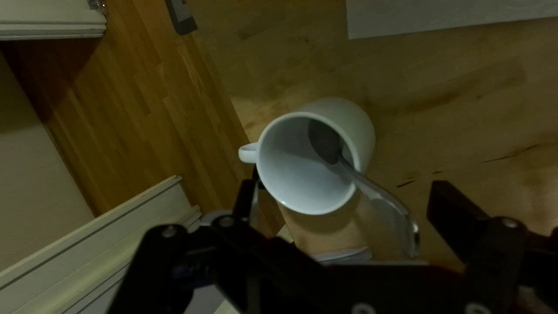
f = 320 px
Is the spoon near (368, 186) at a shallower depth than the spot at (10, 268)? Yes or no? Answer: yes
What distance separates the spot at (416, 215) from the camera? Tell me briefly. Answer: 31.6 centimetres.
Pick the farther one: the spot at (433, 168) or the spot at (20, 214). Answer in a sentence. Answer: The more distant is the spot at (20, 214).
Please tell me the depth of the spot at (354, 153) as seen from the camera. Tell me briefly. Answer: 21.9 centimetres.
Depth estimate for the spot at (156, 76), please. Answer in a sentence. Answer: The camera is 156.9 centimetres from the spot at (156, 76).
